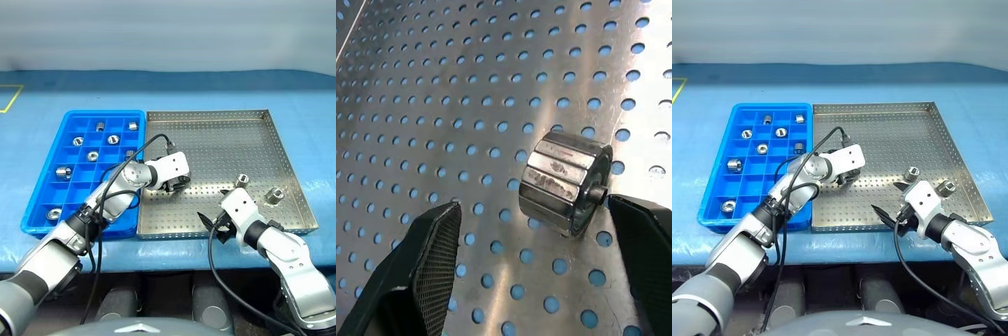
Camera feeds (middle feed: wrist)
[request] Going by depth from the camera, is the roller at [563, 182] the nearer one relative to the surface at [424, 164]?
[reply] Yes.
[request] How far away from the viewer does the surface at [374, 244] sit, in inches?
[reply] Approx. 7.3 in.
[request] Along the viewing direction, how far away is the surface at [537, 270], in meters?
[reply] Approx. 0.134 m.
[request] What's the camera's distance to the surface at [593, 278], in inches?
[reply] Approx. 4.8 in.
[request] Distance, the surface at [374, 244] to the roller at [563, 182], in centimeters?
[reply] Approx. 14.5 cm.
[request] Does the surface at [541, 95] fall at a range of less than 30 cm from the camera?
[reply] Yes.
